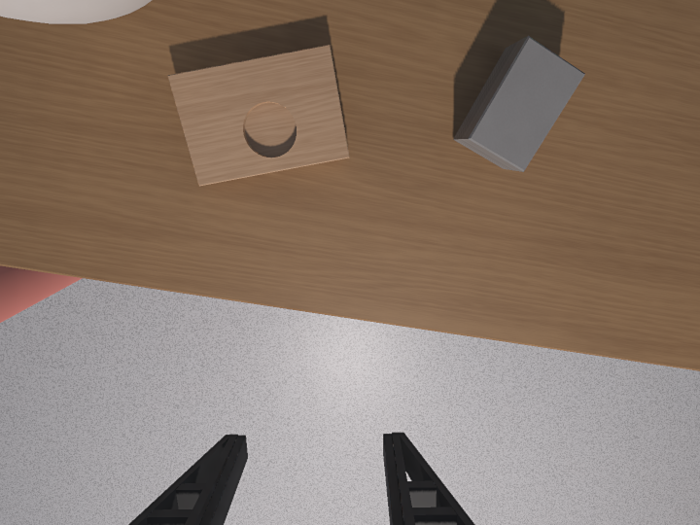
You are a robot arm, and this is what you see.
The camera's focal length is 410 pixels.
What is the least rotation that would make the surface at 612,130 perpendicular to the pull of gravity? 0 degrees
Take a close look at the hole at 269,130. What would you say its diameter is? 3 cm
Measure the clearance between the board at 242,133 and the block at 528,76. 6 cm
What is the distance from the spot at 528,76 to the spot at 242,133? 15 cm
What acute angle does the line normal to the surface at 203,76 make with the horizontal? 90 degrees
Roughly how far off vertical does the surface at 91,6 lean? 6 degrees
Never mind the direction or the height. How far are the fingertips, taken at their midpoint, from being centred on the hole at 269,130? 8 cm
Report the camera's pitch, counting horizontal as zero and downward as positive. 73 degrees
